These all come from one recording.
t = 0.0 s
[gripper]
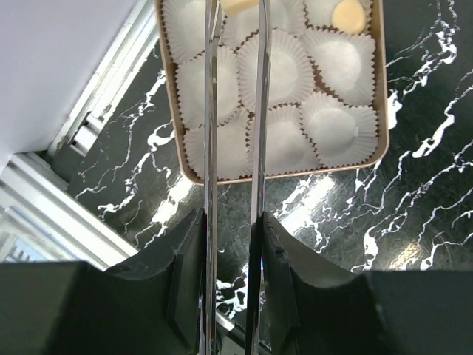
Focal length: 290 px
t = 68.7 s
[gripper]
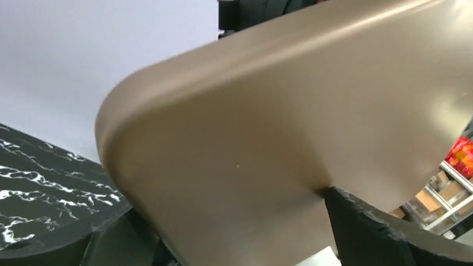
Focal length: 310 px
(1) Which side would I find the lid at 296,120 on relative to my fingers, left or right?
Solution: right
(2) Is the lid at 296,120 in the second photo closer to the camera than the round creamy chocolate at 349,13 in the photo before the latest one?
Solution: yes
